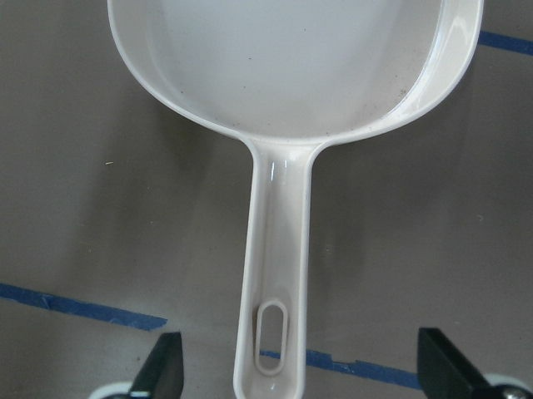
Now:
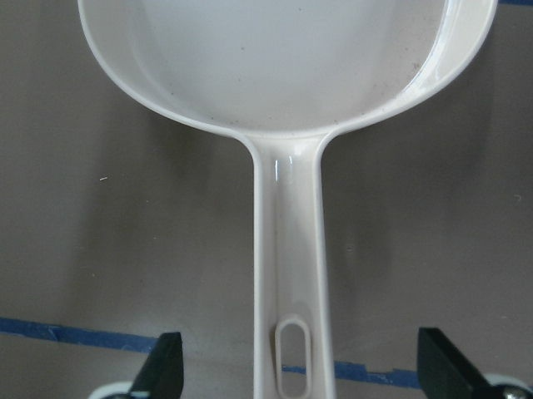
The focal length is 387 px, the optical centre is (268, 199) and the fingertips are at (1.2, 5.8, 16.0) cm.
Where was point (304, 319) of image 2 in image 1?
[284, 302]
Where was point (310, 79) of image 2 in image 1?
[308, 93]
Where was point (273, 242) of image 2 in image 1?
[265, 233]
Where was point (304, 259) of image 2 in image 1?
[290, 251]
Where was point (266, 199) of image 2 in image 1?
[261, 195]
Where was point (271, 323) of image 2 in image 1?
[254, 304]
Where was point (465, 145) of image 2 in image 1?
[439, 167]
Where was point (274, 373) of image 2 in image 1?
[253, 348]
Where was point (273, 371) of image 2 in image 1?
[253, 346]
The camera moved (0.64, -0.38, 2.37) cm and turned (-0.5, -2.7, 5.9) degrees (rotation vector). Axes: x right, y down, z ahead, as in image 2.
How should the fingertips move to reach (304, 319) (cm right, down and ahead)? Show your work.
Match in image 1: (284, 302)
Lens distortion: small
With the camera's turn undone = (284, 302) rotated by (0.5, 2.7, -5.9) degrees = (313, 296)
Disparity in y = 296 - 319 = -23 px
Pixels from centre = 296 - 199 = 97 px
Depth = (focal length * move down - pixels from centre * move ahead) / disparity = (387 * (-0.38) - 97 * 2.37) / (-23) = (-147.06 - 229.89) / (-23) = -376.95 / (-23) = 16.4 cm
Right of the camera = (x - centre x) * depth / focal length = (304 - 268) * 16.4 / 387 = 1.5 cm
Down from the camera = (y - centre y) * depth / focal length = (319 - 199) * 16.4 / 387 = 5.1 cm
Offset = (right, down, depth) - fingertips = (1.5, 5.1, 16.4) - (1.2, 5.8, 16.0) = (0.3, -0.7, 0.4) cm
Is that point where the fingertips would close? yes
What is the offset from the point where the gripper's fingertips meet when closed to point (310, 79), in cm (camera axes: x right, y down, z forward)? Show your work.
Match in image 1: (308, 93)
Lens distortion: small
With the camera's turn undone = (308, 93) rotated by (0.5, 2.7, -5.9) degrees = (315, 84)
Disparity in x = 315 - 310 = 5 px, too small to triangulate
Estimated depth: about 23.6 cm
Right of the camera = (x - centre x) * depth / focal length = (310 - 268) * 23.6 / 387 = 2.6 cm
Down from the camera = (y - centre y) * depth / focal length = (79 - 199) * 23.6 / 387 = -7.3 cm
Offset = (right, down, depth) - fingertips = (2.6, -7.3, 23.6) - (1.2, 5.8, 16.0) = (1.4, -13.1, 7.6) cm
Is that point where the fingertips would close? no
